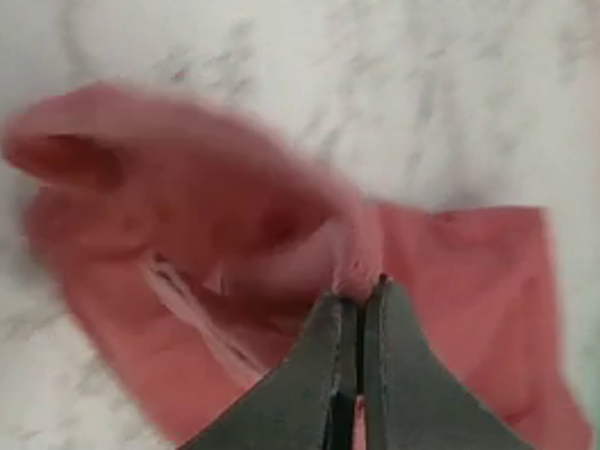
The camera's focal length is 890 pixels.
distance camera point (330, 448)
Use centimeters. Answer in JSON.
Answer:
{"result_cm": 8.5}
Let me know the depth of point (294, 437). Use centimeters. Answer in JSON.
Answer:
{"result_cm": 8.6}
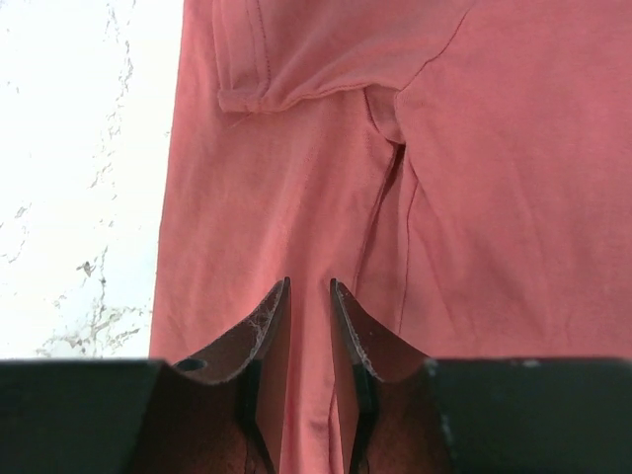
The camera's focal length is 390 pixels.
distance camera point (222, 145)
Use centimeters. Answer in JSON.
Answer:
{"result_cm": 18.8}
Let me know the depth of point (494, 73). Use centimeters. Answer in JSON.
Answer:
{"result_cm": 14.1}
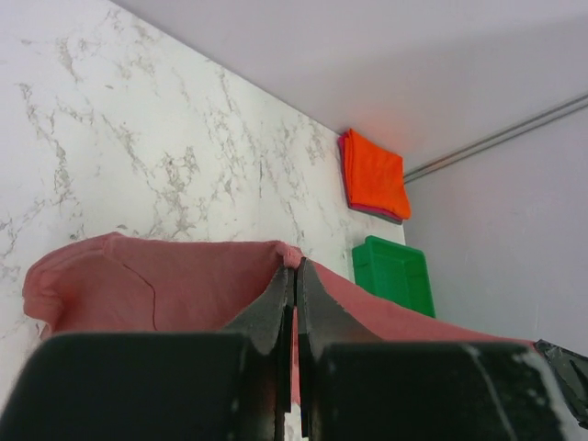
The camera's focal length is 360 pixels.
distance camera point (99, 50)
Use centimeters. Answer in JSON.
Answer:
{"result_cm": 56.4}
Let me know the depth of point (515, 33). Use centimeters. Answer in JSON.
Answer:
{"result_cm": 68.8}
